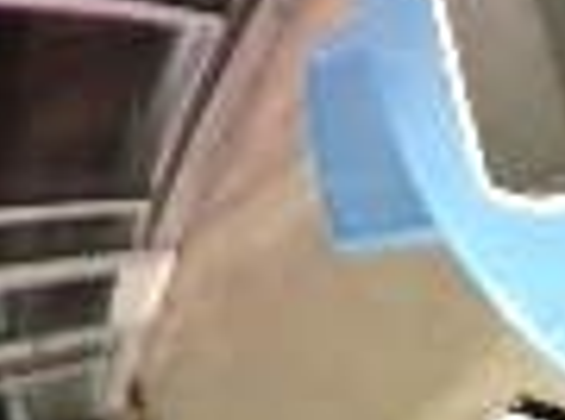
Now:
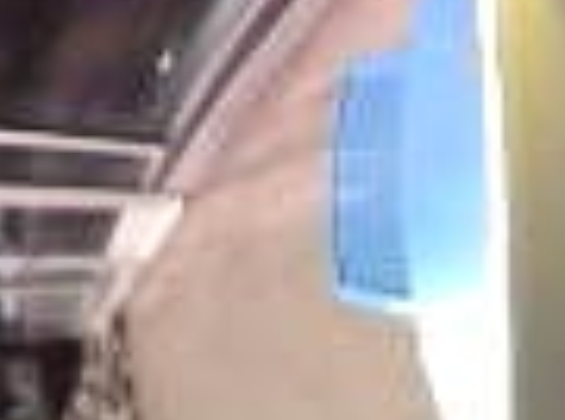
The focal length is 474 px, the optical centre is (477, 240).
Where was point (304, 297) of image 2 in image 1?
[309, 296]
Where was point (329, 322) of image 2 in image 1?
[335, 312]
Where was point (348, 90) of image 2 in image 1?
[315, 80]
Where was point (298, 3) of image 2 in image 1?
[249, 34]
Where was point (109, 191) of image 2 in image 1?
[103, 254]
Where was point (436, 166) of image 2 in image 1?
[396, 43]
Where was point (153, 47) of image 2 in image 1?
[119, 102]
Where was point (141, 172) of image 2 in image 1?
[130, 229]
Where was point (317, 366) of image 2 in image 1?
[333, 363]
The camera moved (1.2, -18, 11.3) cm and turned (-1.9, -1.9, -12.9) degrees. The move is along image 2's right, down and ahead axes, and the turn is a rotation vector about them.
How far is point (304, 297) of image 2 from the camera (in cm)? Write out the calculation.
Same point in image 1: (309, 296)
Lens distortion: too large to triangulate
Depth by eye ≈ 171.3 cm
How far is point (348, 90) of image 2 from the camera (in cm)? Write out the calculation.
Same point in image 1: (315, 80)
Lens distortion: too large to triangulate
Depth by eye ≈ 88.3 cm
